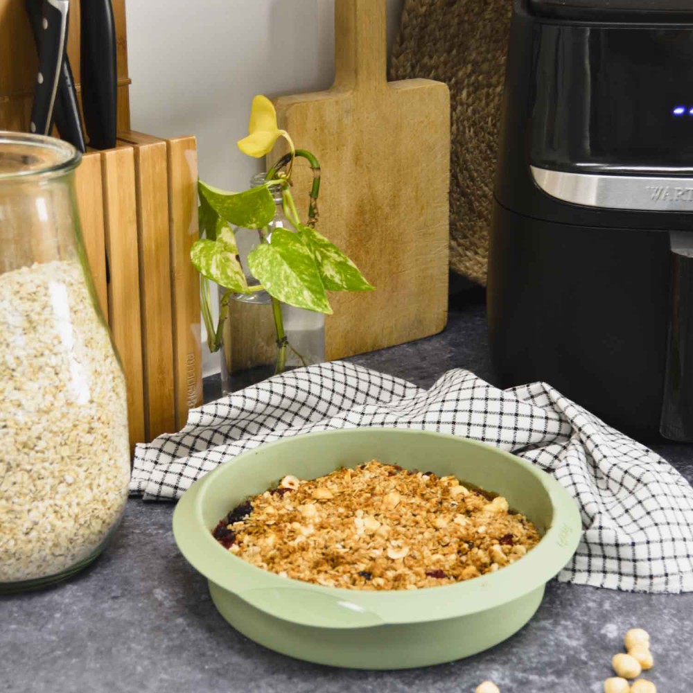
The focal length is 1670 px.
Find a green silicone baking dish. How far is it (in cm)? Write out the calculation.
Position in the image: (375, 611)
Opposite edges: (184, 556), (569, 556)
Size in pixels = 569 − 184 = 385 px
Actual size ≈ 23.1 cm
Depth = focal length × actual size / size in pixels = 1670 × 23.1 / 385 = 100.2 cm
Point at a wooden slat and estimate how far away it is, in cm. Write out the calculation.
Position in the image: (154, 282)
Opposite edges: (145, 134), (162, 432)
Size in pixels = √((162 − 145)² + (432 − 134)²) = 298 px
Actual size ≈ 21.5 cm
Depth = focal length × actual size / size in pixels = 1670 × 21.5 / 298 = 120.5 cm
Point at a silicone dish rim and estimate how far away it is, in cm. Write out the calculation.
Position in the image: (373, 599)
Opposite edges: (181, 552), (567, 560)
Size in pixels = √((567 − 181)² + (560 − 552)²) = 386 px
Actual size ≈ 22.6 cm
Depth = focal length × actual size / size in pixels = 1670 × 22.6 / 386 = 97.8 cm
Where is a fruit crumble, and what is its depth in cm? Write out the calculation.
Position in the image: (376, 529)
Opposite edges: (215, 529), (537, 532)
Size in pixels = √((537 − 215)² + (532 − 529)²) = 322 px
Actual size ≈ 20.7 cm
Depth = focal length × actual size / size in pixels = 1670 × 20.7 / 322 = 107.4 cm
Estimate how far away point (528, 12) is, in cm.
121.6
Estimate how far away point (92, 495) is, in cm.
105.9
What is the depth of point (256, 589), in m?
0.977
